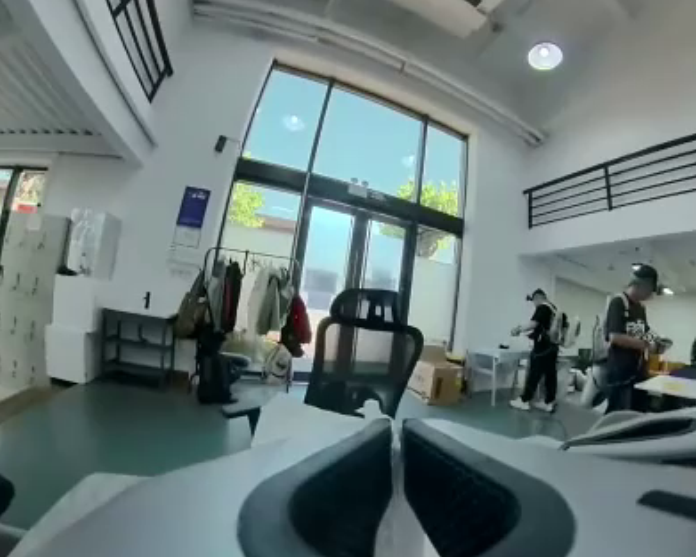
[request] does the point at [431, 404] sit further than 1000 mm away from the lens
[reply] Yes.
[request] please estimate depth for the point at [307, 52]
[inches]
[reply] About 127.4 in.
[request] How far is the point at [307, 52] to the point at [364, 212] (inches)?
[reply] About 97.5 in.
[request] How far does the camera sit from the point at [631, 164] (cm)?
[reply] About 236.3 cm.
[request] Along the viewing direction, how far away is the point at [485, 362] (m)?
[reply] About 3.183 m.
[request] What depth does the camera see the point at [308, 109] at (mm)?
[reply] About 3538 mm.
